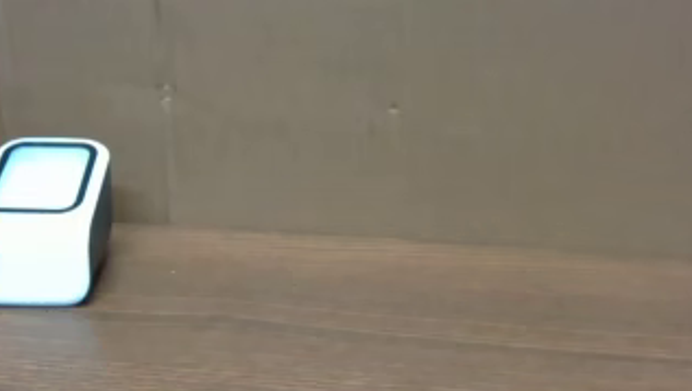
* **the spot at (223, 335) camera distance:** 47.0 cm
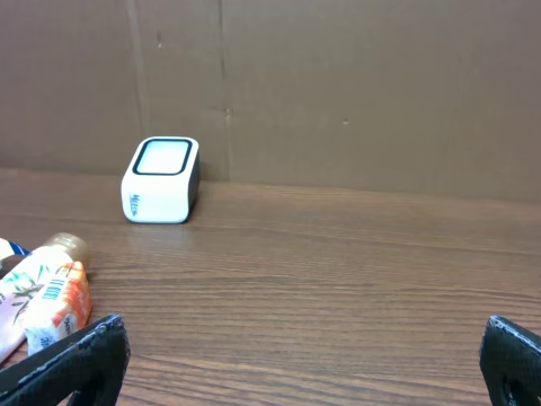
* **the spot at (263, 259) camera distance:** 44.1 cm
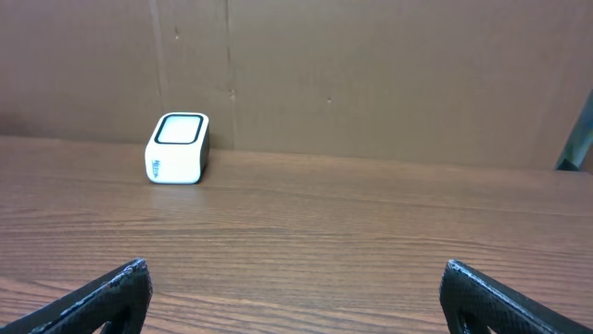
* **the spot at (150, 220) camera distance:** 41.6 cm
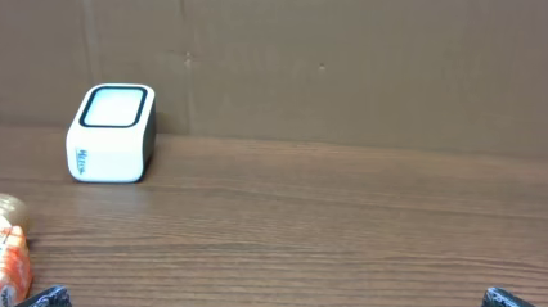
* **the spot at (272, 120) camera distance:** 63.6 cm
